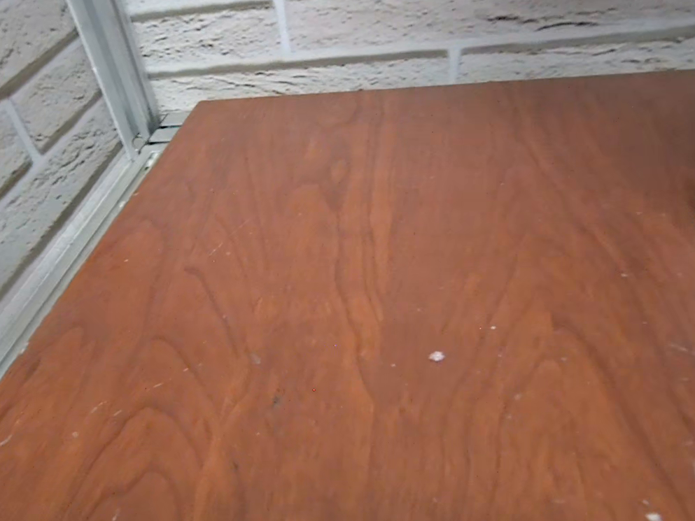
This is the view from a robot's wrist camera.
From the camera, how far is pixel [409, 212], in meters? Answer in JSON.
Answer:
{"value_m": 0.295}
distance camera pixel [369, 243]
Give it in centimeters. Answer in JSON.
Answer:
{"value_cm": 27.6}
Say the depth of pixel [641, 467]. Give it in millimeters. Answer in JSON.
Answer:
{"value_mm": 170}
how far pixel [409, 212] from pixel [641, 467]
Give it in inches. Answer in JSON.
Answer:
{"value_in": 6.7}
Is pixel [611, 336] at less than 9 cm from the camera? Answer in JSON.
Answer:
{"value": false}
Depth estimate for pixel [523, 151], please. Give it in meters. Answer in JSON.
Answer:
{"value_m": 0.332}
